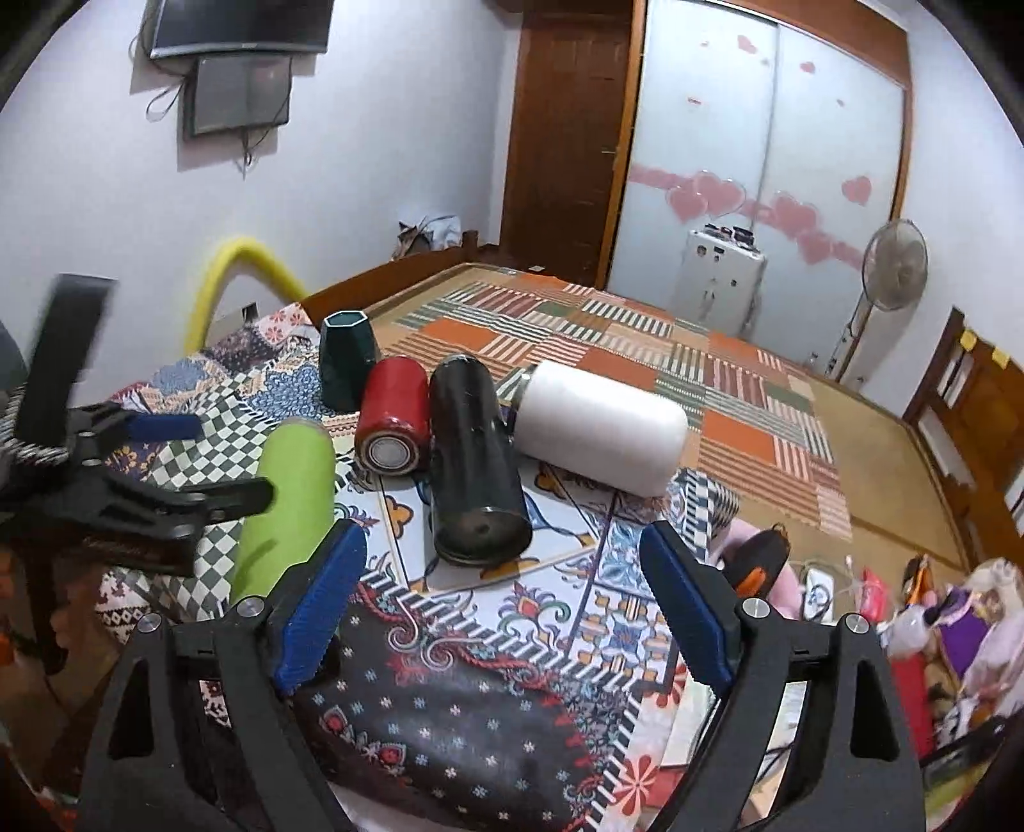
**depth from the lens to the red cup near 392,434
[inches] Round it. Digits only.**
11

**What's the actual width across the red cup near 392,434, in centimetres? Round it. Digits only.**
6

